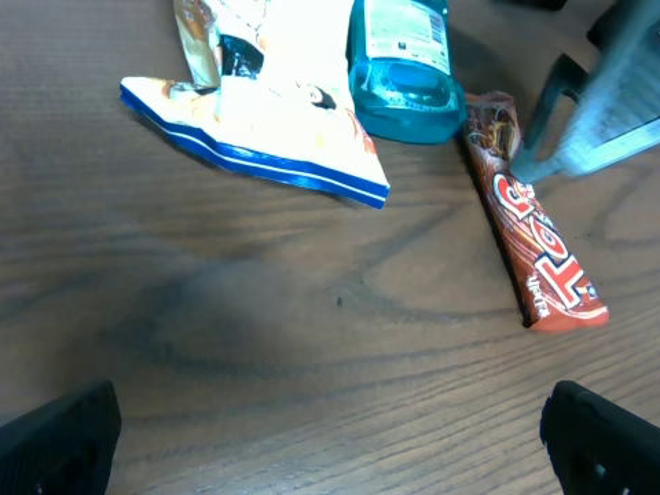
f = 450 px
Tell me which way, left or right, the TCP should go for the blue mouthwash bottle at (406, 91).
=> right
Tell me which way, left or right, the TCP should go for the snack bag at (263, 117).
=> left
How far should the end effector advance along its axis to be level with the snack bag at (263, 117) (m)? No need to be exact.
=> 0.15 meters
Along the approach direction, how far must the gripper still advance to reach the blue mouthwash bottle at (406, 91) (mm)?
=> 211 millimeters
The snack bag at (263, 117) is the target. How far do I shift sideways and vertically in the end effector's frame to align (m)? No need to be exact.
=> 0.03 meters to the left; 0.03 meters up
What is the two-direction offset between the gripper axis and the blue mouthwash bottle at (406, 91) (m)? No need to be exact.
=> 0.05 meters to the right; 0.04 meters up
